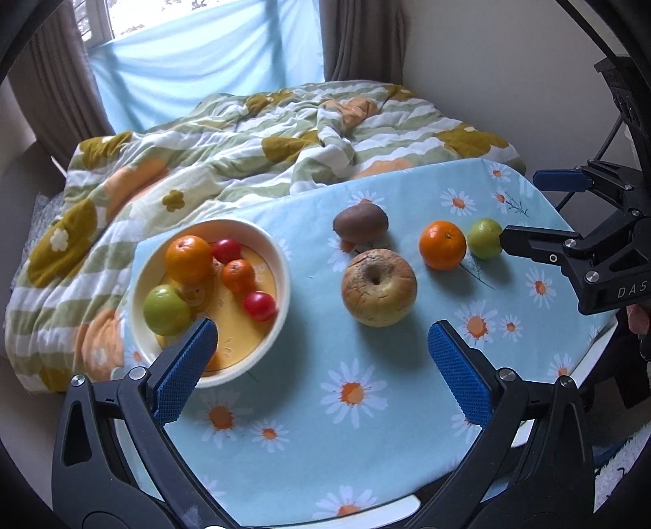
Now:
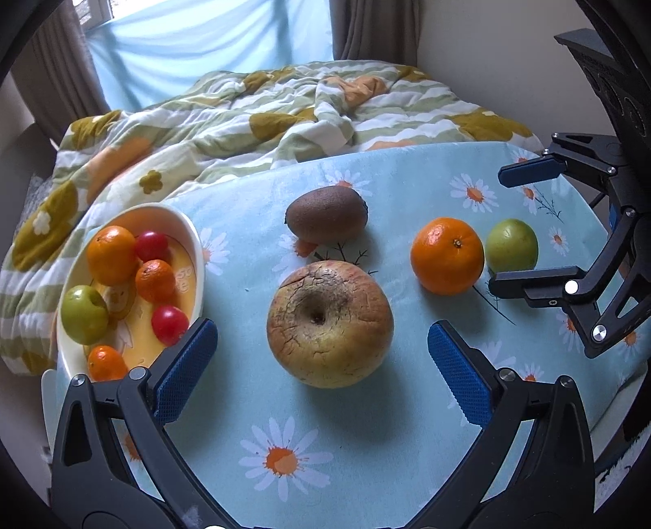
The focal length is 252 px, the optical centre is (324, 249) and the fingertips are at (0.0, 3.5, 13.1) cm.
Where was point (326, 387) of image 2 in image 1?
[383, 325]
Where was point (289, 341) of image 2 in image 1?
[362, 294]
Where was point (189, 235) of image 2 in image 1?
[264, 240]
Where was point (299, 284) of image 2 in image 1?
[362, 262]
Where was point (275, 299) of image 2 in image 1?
[347, 273]
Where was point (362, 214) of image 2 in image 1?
[385, 222]
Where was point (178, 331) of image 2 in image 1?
[270, 307]
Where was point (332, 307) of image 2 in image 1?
[384, 272]
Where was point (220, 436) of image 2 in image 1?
[305, 384]
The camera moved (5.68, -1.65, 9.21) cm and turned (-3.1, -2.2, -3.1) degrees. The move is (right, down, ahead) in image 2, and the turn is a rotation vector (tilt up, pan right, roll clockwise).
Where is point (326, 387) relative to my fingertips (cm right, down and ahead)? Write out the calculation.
Same point in image 1: (383, 325)
Lens distortion: too large to triangulate
Depth by eye ≈ 12.1 cm
Right of the camera ≈ 0.1 cm
Down from the camera ≈ 7.5 cm
Offset = (right, down, depth) - fingertips = (0.1, 7.5, 12.1) - (0.0, 3.5, 13.1) = (0.1, 4.0, -1.0) cm
Between the fingers? no
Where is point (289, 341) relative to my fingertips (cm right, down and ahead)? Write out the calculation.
Same point in image 1: (362, 294)
Lens distortion: small
With the camera's turn undone = (362, 294) rotated by (3.1, 2.2, 3.1) degrees = (369, 283)
Shift in x = 369 - 289 = 80 px
Pixels from centre = 369 - 324 = 45 px
Depth = (focal length × move right - pixels from centre × move ahead) / shift = (252 × 5.68 - 45 × 9.21) / 80 = (1431.36 - 414.45) / 80 = 1016.91 / 80 = 12.7 cm
Right of the camera ≈ -1.9 cm
Down from the camera ≈ 4.9 cm
Offset = (right, down, depth) - fingertips = (-1.9, 4.9, 12.7) - (0.0, 3.5, 13.1) = (-1.9, 1.4, -0.4) cm
Between the fingers? maybe
